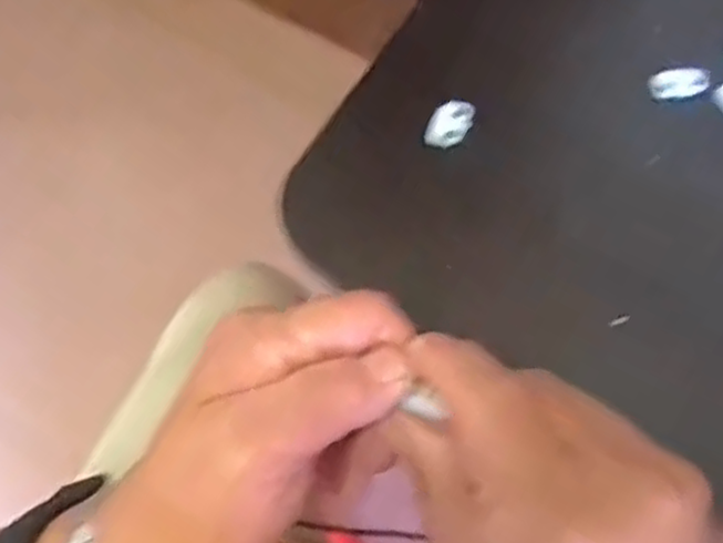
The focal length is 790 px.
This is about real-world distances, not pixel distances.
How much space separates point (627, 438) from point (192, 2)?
4.320 ft

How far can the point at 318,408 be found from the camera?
0.730ft

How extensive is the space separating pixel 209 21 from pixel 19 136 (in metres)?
0.371

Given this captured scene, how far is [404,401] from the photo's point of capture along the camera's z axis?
0.241 metres

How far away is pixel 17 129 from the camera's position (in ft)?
4.410

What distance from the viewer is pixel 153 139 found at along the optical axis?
54.22 inches

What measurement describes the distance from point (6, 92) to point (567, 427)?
1400 mm

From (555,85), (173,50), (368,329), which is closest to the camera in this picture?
(368,329)

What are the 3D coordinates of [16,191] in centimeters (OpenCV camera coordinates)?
(-58.1, -13.5, 136.7)

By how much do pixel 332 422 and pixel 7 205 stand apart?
4.236 feet

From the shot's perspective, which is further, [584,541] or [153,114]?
[153,114]

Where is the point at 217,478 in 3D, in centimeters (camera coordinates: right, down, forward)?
(-3.8, 5.5, 21.3)

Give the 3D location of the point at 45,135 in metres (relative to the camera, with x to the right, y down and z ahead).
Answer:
(-0.525, -0.227, 1.349)

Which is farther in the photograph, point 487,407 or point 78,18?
point 78,18

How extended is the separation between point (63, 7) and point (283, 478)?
1.385 meters

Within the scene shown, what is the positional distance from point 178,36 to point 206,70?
75 millimetres

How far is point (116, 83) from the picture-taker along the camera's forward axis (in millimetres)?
1378

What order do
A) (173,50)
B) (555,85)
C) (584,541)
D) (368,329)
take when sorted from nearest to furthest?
(584,541) → (368,329) → (555,85) → (173,50)

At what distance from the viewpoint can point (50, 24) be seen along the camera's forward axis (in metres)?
1.402

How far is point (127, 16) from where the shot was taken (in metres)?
1.388

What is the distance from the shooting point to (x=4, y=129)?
4.434ft

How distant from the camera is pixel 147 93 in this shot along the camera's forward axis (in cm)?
137.4

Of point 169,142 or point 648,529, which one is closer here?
point 648,529
